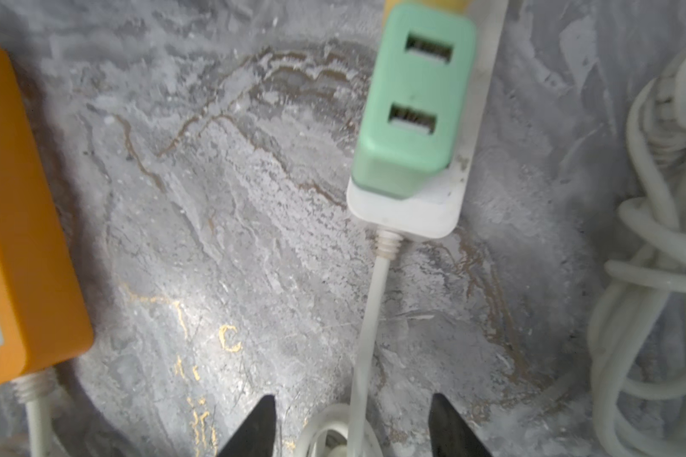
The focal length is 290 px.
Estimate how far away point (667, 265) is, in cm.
12.4
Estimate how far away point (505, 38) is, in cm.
15.1
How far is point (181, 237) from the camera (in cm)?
14.7
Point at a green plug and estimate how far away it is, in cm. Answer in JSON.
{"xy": [425, 55], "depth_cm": 7.5}
